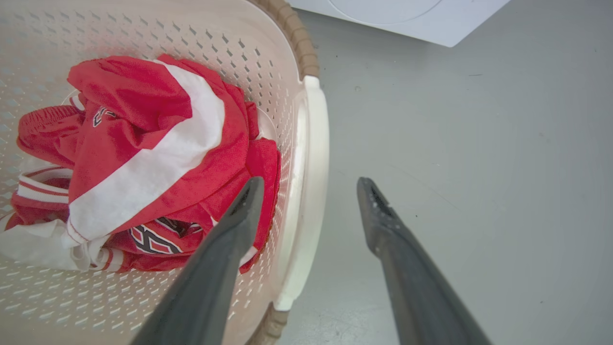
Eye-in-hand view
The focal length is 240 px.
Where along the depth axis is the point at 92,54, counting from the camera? around 21.4 cm
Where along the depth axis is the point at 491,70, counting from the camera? around 30.6 cm
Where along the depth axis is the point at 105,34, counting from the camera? around 19.2 cm
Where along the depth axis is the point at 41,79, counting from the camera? around 21.8 cm
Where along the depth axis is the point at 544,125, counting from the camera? around 30.2 cm
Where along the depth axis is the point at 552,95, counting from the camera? around 30.8 cm
